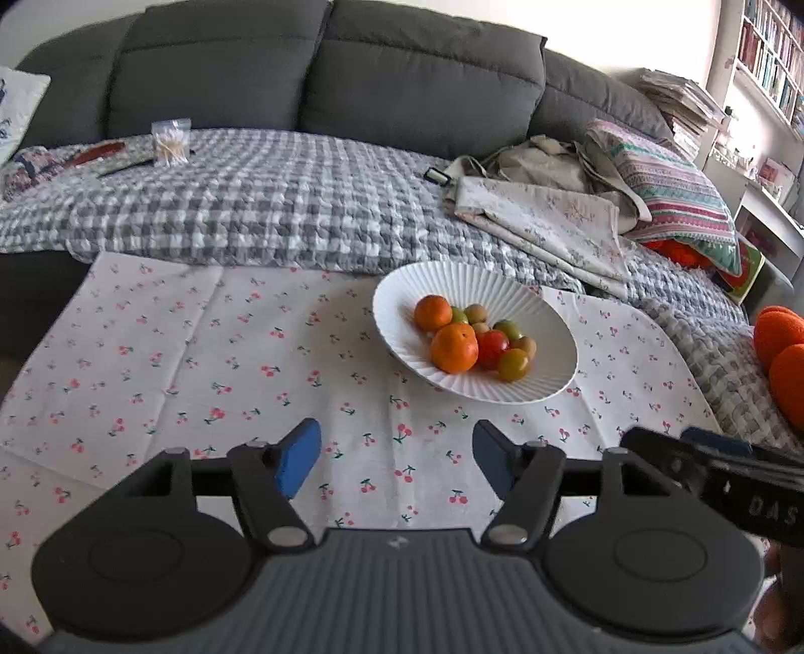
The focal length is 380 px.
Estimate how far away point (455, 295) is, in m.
0.429
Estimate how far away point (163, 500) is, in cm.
6.3
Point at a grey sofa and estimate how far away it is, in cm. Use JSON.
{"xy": [322, 76], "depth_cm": 75.1}
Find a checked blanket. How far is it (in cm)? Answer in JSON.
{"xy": [282, 201], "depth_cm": 44.3}
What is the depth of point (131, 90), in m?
0.646
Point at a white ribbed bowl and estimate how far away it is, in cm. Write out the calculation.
Pixel: (548, 322)
Edge pixels: (372, 298), (576, 368)
Span in pixels = sqrt((576 - 372)**2 + (368 - 298)**2) = 216 px
True span ~ 21.2 cm
Distance from the camera = focal length * true span / span in pixels = 380 * 21.2 / 216 = 37.3 cm
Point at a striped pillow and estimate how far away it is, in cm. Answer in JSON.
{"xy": [674, 191], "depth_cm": 57.7}
